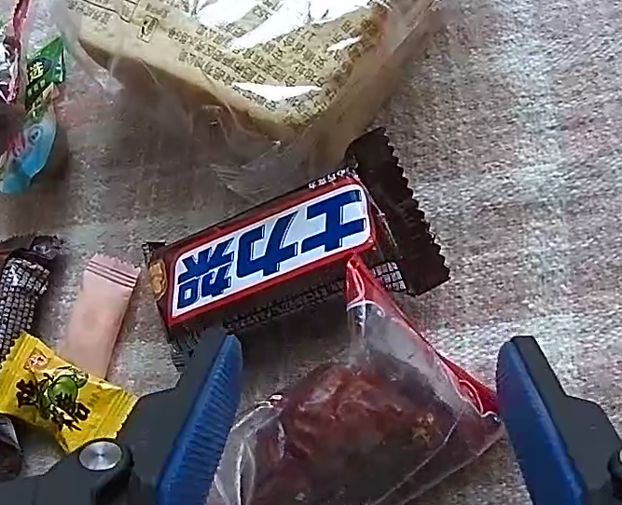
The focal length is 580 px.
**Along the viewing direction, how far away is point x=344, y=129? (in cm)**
14.4

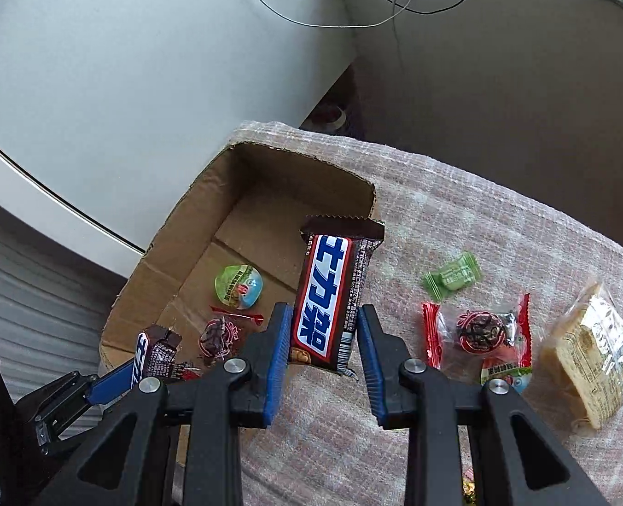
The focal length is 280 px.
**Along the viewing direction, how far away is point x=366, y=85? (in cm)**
63.4

